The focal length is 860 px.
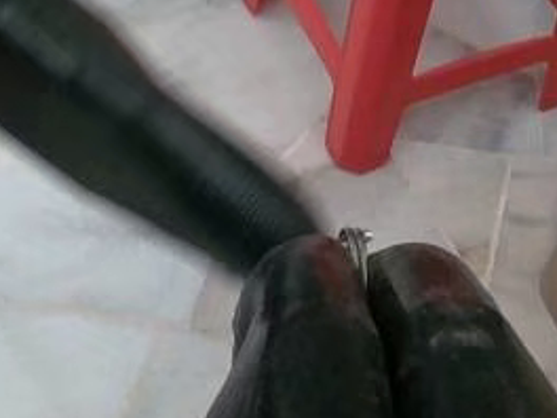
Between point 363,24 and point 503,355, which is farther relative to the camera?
point 363,24

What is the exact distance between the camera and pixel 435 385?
0.07 metres

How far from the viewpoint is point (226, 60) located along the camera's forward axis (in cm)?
109.3

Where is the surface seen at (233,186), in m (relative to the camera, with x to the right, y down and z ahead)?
(-0.007, -0.003, 0.125)

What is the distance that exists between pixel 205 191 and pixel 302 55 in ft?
3.27

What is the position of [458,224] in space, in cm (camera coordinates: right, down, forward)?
(20.9, 1.8, 97.6)

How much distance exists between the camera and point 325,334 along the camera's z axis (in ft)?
0.23

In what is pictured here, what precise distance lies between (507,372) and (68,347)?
85.1cm

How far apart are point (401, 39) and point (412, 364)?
82.0cm

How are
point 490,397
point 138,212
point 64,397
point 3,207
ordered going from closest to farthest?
point 490,397, point 138,212, point 64,397, point 3,207

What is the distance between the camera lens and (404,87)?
0.92 metres

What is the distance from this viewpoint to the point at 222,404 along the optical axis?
6.8cm

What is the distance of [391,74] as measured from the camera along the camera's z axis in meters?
0.89

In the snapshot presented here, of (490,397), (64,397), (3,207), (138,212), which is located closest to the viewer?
(490,397)

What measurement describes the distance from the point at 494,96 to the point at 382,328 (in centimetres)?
105.9

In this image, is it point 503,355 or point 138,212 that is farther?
point 138,212

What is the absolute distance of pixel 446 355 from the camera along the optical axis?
67mm

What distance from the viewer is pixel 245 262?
124 mm

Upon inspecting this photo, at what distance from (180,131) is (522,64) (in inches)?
35.97

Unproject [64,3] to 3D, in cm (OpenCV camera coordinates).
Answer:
(-3.4, -3.2, 13.7)

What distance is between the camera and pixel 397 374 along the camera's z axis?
2.72 inches

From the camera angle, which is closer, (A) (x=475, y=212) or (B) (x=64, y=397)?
(B) (x=64, y=397)

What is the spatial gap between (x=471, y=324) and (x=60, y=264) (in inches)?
35.20
